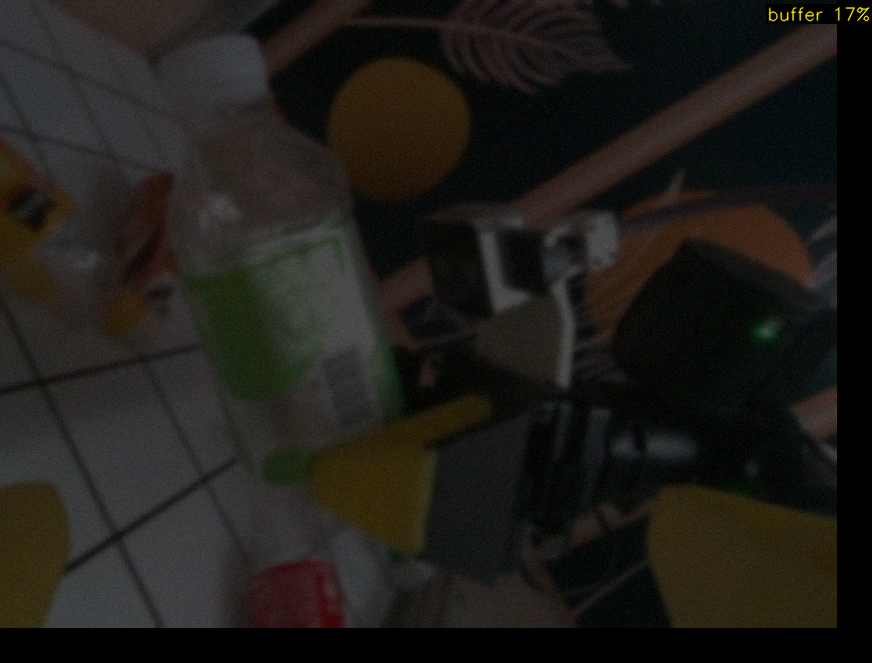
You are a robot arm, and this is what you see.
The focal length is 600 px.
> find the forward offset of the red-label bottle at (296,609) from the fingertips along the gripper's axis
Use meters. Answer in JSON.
{"estimate_m": 0.174}
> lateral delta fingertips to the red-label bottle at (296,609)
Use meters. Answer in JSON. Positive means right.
{"right_m": -0.035}
